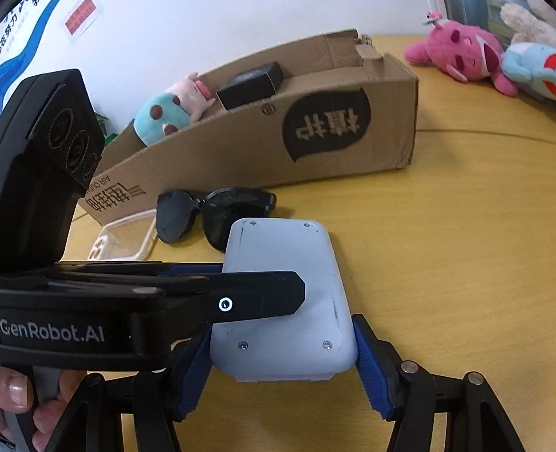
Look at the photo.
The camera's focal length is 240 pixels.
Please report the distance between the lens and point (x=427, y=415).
~1.7 inches.
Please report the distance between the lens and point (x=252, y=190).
~7.5 inches.
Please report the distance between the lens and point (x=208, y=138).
~6.9 inches.
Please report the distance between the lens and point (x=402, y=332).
~4.5 inches.
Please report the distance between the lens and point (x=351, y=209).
~7.1 inches.
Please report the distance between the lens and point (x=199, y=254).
~8.1 inches.
